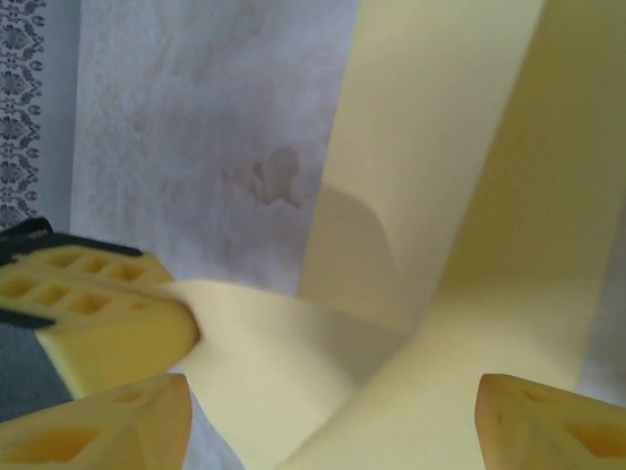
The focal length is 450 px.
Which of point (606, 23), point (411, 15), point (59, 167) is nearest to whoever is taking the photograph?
point (606, 23)

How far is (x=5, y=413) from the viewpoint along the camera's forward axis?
0.133 m

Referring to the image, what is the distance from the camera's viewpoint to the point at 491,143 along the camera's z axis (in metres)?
0.118

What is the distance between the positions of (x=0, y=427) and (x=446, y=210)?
112 millimetres

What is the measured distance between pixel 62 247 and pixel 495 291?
145 mm

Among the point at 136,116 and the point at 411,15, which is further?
the point at 136,116

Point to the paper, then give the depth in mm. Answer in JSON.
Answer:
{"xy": [468, 179], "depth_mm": 124}

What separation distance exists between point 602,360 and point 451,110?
7.6cm

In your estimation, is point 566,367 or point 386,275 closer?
point 566,367

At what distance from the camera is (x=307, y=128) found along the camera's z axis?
0.608 ft

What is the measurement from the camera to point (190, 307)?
0.137 metres

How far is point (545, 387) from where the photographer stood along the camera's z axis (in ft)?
0.266

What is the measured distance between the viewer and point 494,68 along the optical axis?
118mm

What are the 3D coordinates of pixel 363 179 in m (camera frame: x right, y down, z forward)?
(0.018, -0.020, 0.158)

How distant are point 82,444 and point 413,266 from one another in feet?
0.324

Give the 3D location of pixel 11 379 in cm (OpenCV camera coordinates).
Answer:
(-8.4, 4.0, 12.7)

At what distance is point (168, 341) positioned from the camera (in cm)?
13.4

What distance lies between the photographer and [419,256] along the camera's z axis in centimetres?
13.8
